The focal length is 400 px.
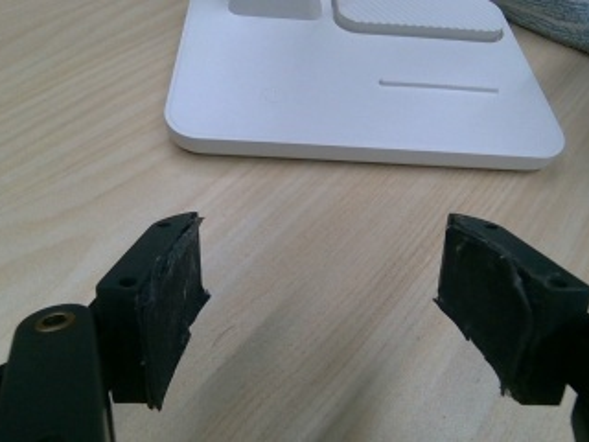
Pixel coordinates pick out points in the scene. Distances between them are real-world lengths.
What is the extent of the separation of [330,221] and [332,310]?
0.116 feet

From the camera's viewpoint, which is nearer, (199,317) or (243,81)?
(199,317)

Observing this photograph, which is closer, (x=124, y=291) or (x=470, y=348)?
(x=124, y=291)

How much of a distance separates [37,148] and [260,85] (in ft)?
0.313

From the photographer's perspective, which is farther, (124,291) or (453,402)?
(453,402)

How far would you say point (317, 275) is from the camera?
0.138 metres

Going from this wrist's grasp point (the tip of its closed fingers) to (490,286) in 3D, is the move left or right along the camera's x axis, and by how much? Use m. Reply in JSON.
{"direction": "right", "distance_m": 0.031}

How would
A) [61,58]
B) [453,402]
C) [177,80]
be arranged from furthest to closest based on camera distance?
[61,58] > [177,80] > [453,402]

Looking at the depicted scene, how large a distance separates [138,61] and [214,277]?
0.127m

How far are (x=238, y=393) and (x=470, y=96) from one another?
158 mm

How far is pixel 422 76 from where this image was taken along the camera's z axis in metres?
0.187

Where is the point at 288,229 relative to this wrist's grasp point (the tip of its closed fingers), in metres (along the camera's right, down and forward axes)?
(-0.010, -0.005, 0.035)

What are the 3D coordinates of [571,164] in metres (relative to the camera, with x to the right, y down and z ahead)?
(0.125, -0.025, 0.181)

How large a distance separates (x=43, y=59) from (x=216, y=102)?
99 mm

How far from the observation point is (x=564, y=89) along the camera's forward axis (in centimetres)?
21.4

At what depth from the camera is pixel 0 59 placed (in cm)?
19.0

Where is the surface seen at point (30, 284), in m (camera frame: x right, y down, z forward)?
(-0.086, 0.021, 0.127)

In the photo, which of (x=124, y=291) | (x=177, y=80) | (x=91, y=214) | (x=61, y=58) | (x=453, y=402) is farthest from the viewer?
(x=61, y=58)

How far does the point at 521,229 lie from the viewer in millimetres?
157

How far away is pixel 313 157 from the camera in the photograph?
0.540 ft

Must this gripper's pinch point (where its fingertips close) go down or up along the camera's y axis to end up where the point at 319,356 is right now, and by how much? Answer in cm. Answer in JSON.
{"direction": "down", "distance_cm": 3.4}

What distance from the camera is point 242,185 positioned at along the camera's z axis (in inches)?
6.24

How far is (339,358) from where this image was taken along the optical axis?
12.3cm

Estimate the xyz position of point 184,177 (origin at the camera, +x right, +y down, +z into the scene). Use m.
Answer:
(-0.044, -0.017, 0.158)

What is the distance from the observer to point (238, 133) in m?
0.157

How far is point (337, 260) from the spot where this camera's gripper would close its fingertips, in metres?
0.031

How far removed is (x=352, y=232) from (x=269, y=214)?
0.032 meters
